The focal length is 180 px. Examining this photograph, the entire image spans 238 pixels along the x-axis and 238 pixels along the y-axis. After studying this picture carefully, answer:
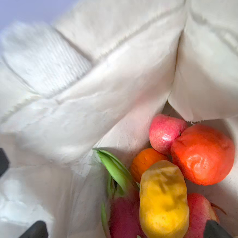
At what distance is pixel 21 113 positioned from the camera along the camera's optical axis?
12.6cm

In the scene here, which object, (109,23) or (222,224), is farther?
(222,224)

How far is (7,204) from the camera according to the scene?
0.480 feet

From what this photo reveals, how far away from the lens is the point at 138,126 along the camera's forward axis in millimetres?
259

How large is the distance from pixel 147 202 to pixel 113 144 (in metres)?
0.085

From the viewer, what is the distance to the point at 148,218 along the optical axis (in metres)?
0.190

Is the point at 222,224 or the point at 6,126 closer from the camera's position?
the point at 6,126

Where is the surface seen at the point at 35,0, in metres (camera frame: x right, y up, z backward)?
(-0.196, 0.262, -0.454)

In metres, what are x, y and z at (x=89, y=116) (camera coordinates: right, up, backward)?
(-0.024, 0.002, -0.151)

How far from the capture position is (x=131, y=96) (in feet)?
0.503

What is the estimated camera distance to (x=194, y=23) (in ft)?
0.282

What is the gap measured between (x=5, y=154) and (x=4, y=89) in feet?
0.192

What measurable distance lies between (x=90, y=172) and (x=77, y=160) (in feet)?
0.098

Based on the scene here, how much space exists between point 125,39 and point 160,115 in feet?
0.602

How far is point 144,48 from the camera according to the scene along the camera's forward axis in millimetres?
97

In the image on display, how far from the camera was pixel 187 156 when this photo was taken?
213 mm

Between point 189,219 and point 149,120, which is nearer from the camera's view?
point 189,219
